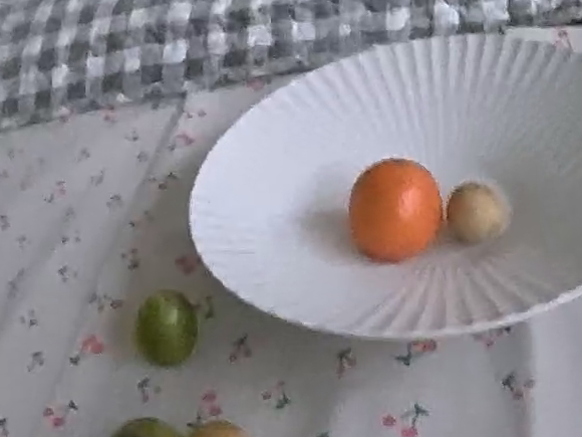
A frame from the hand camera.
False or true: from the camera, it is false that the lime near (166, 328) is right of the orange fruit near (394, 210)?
true
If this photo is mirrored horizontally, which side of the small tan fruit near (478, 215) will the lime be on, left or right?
right
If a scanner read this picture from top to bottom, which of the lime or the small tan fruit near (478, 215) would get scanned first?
the small tan fruit
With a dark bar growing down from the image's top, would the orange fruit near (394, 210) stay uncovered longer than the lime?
no
